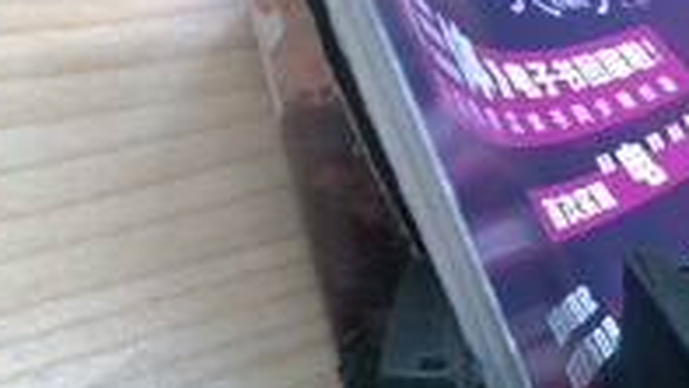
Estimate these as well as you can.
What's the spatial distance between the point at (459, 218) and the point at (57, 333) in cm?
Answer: Estimated: 6.2 centimetres.
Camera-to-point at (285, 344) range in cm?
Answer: Roughly 12.4 centimetres from the viewpoint.
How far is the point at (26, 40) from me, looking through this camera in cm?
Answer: Somewhere near 14.8 centimetres.
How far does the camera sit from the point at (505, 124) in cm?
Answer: Somewhere near 15.2 centimetres.
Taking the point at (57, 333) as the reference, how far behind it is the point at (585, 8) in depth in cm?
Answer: 7.6 centimetres, approximately.
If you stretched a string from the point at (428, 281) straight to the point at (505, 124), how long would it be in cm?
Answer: Just about 6.9 centimetres.
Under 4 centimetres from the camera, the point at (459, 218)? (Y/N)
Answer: N
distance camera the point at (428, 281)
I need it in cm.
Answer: Close to 9.2 centimetres.
